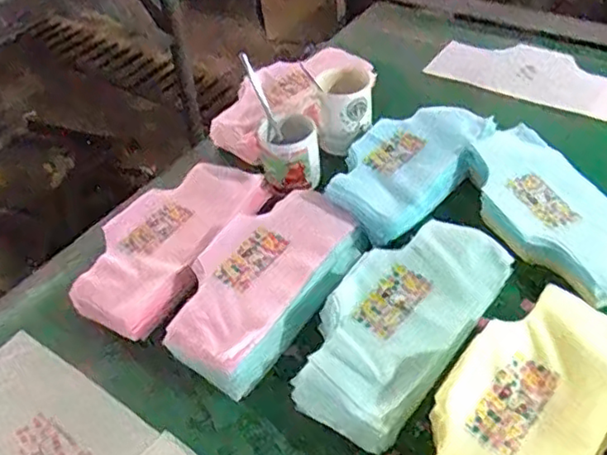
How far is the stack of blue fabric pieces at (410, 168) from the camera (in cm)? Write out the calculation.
Edge pixels: (367, 236), (492, 117)
Real size ≈ 25.3 cm
Size in the image = √((492 - 367)² + (236 - 117)²) = 173 px
Focal length ≈ 620 px
Distance from the camera = focal length · real size / size in the image = 620 · 25.3 / 173 = 90.7 cm
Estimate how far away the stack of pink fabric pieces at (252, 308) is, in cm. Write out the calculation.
Edge pixels: (327, 197), (190, 368)
Real size ≈ 27.6 cm
Size in the image = √((327 - 190)² + (368 - 197)²) = 219 px
Distance from the camera = focal length · real size / size in the image = 620 · 27.6 / 219 = 78.1 cm
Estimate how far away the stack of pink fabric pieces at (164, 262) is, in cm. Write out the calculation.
Edge pixels: (225, 166), (92, 321)
Real size ≈ 27.8 cm
Size in the image = √((225 - 92)² + (321 - 166)²) = 204 px
Distance from the camera = focal length · real size / size in the image = 620 · 27.8 / 204 = 84.5 cm
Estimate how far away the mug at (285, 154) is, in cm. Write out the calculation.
Edge pixels: (288, 114), (288, 192)
Real size ≈ 11.3 cm
Size in the image = 192 - 114 = 78 px
Distance from the camera = focal length · real size / size in the image = 620 · 11.3 / 78 = 89.8 cm
